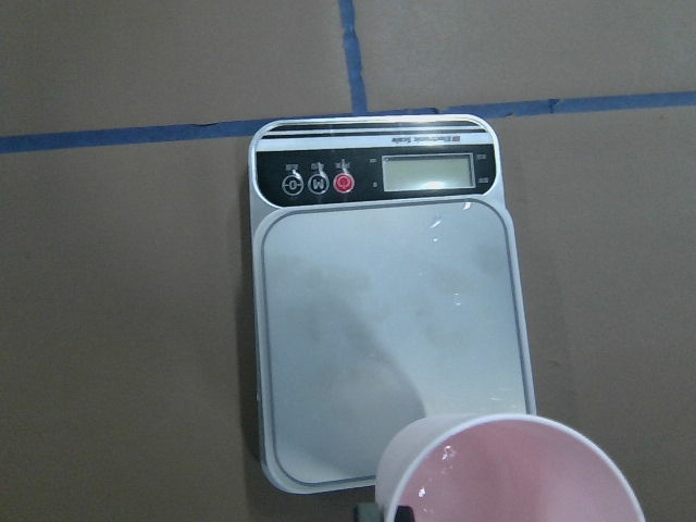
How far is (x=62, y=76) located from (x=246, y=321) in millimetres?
185

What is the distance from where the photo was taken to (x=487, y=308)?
11.07 inches

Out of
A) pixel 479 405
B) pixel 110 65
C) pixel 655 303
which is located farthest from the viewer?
pixel 655 303

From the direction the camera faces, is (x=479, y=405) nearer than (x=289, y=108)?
Yes

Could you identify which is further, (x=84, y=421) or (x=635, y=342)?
(x=635, y=342)

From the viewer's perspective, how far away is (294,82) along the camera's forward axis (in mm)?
320

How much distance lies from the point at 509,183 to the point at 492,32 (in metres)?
0.104

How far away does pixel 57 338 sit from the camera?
11.32 inches

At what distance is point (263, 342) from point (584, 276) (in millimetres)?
209

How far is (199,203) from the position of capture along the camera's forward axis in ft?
0.998

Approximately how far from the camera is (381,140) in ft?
0.984

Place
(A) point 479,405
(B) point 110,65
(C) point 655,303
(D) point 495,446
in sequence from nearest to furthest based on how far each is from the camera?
1. (D) point 495,446
2. (A) point 479,405
3. (B) point 110,65
4. (C) point 655,303

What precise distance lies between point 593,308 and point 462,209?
11.8 cm

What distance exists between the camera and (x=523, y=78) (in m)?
0.338

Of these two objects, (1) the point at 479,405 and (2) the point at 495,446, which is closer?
(2) the point at 495,446

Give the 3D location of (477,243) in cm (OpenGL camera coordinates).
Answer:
(7.3, 1.2, -28.4)

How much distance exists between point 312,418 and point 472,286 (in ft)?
0.369

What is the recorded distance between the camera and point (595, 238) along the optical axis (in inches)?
13.04

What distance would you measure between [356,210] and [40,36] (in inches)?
8.71

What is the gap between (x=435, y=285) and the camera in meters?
0.279

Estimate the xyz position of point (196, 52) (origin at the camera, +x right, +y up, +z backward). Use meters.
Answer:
(-0.095, 0.132, -0.315)

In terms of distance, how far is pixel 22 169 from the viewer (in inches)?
11.65

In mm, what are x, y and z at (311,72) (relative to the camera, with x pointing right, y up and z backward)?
(-23, 122, -322)
